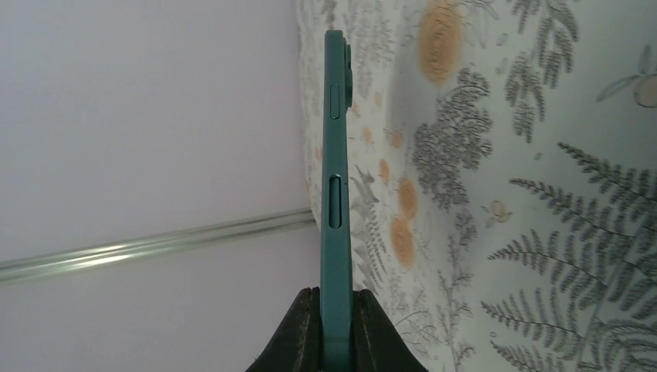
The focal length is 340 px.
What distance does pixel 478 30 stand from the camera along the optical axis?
14.5cm

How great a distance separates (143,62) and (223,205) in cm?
27.7

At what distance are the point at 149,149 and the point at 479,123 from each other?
535 millimetres

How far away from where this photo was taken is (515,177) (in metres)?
0.14

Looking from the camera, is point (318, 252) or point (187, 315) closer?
point (187, 315)

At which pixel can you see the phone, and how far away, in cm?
[335, 178], 9.6 cm

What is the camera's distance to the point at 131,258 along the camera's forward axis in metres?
0.61

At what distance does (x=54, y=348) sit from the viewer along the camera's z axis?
463 millimetres

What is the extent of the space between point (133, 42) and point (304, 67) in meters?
0.24

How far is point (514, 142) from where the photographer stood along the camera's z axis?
0.446 ft

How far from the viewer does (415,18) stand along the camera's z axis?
0.19m

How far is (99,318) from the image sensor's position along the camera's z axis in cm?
50.3

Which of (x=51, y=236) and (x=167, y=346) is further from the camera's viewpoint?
(x=51, y=236)

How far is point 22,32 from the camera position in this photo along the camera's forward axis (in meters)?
0.42

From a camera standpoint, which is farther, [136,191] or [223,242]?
[223,242]

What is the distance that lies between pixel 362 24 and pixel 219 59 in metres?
0.31

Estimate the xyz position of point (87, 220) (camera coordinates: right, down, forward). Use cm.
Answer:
(-42.1, 6.1, 57.6)

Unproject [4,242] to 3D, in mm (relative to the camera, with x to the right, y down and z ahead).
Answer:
(-546, 97, 557)
